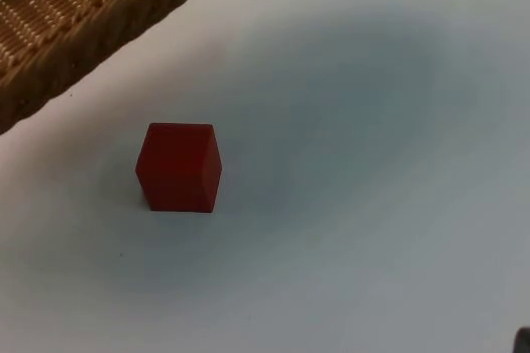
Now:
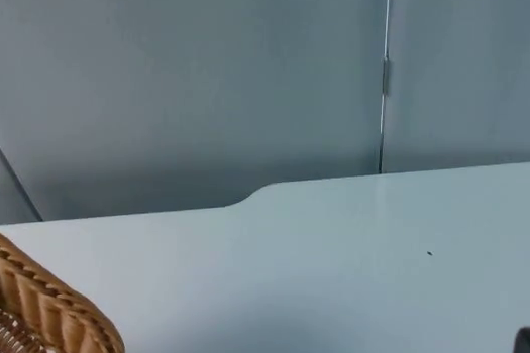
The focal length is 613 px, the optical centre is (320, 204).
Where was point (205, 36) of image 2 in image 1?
out of view
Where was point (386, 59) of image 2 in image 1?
out of view
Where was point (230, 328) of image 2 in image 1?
[317, 19]
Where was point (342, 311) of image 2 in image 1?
[420, 18]
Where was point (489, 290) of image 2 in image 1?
out of view
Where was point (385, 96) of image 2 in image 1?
out of view
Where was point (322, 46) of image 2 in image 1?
out of view
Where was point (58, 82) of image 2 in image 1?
out of view
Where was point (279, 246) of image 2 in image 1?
out of view
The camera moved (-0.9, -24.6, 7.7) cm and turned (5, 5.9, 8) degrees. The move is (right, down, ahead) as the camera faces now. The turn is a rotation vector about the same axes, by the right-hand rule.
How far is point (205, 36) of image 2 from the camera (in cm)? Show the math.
Same point in image 1: out of view, so can't triangulate
Depth: about 62.1 cm
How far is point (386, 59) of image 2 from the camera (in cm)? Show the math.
Same point in image 1: out of view, so can't triangulate
Depth: about 65.3 cm
